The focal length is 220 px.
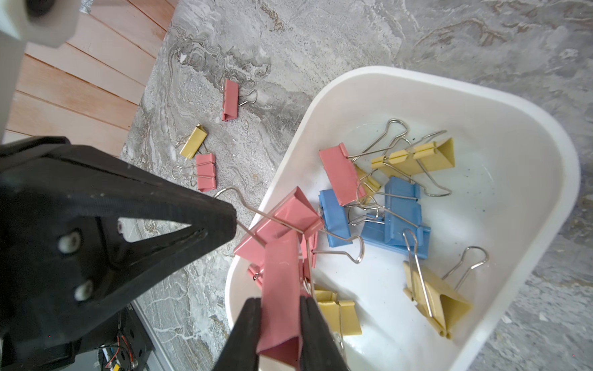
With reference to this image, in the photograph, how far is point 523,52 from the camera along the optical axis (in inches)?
7.43

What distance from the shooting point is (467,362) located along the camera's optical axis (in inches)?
5.04

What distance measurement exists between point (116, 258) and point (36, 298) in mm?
24

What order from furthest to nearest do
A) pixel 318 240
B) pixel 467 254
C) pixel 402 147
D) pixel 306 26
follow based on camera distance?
1. pixel 306 26
2. pixel 318 240
3. pixel 402 147
4. pixel 467 254

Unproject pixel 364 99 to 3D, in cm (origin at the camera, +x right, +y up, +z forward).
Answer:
(6.0, 7.2, 20.4)

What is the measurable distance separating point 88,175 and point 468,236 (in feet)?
0.79

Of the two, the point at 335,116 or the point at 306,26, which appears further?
the point at 306,26

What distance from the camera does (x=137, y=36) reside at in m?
0.47

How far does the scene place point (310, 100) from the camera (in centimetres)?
27.0

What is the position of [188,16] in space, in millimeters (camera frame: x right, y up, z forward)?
(-213, 309, 418)

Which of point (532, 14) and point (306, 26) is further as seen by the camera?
point (306, 26)

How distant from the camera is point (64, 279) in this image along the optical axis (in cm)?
7.1

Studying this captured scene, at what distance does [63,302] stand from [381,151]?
0.22 metres

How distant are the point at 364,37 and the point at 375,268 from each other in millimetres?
226

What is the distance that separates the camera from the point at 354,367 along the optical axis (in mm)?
210

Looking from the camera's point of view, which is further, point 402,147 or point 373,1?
point 373,1

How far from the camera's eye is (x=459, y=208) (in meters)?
0.19

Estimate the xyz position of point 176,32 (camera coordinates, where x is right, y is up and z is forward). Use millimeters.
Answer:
(-244, 287, 429)

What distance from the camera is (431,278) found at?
0.17m

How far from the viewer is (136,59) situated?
478 millimetres

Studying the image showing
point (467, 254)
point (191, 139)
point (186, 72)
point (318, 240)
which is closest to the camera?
point (467, 254)

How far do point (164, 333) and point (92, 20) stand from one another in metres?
0.54

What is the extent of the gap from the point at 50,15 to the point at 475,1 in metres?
0.29
